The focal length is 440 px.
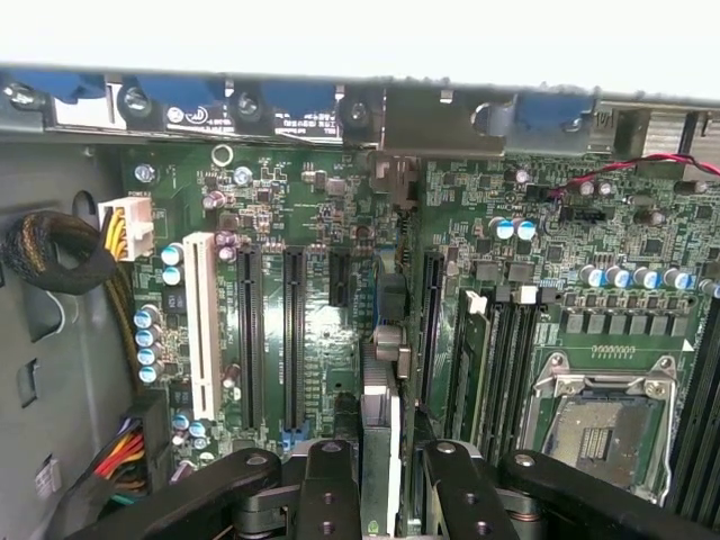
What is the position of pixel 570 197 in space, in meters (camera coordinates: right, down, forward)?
(0.094, -0.034, 0.195)

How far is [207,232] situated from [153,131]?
11.6 cm

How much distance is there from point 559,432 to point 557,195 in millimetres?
126

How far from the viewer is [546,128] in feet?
0.273

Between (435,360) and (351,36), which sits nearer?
(351,36)

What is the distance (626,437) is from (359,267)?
167 millimetres

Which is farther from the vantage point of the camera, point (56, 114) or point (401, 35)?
point (56, 114)

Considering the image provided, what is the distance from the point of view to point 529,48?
4.2cm

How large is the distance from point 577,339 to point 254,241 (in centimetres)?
16.1

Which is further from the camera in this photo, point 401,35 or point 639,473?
point 639,473

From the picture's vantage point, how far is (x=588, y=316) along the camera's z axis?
8.11 inches

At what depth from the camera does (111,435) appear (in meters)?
0.199

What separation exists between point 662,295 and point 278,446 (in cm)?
20.2

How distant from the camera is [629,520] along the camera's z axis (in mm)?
78

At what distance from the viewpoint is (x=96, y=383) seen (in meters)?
0.186

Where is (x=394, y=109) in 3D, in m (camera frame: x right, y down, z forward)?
(0.006, -0.030, 0.081)

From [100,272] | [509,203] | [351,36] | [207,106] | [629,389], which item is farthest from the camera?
[629,389]

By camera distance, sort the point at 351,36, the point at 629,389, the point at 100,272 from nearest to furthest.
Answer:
the point at 351,36 < the point at 100,272 < the point at 629,389

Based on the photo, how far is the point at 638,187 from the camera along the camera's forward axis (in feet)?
0.645

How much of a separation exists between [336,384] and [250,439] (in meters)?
0.054

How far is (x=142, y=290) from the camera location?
0.661 feet

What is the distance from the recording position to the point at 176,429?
21.4 cm

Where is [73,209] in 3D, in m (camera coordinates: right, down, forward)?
(-0.110, -0.025, 0.169)
